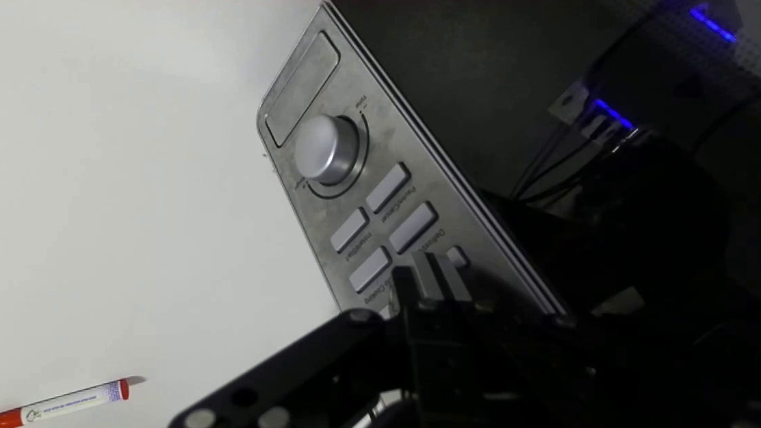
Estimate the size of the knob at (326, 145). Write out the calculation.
Real size ≈ 3.1 cm
Endpoints: (322, 185), (330, 116)
Apparent size = √((330 - 322)² + (185 - 116)²) = 69 px
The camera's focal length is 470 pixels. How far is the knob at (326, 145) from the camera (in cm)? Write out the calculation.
Distance = focal length · real size / apparent size = 470 · 3.1 / 69 = 21.1 cm
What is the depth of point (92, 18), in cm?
21.9
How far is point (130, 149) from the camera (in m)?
0.28
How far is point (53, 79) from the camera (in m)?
0.23
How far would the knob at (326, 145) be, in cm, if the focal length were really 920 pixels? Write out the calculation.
Distance = focal length · real size / apparent size = 920 · 3.1 / 69 = 41.3 cm
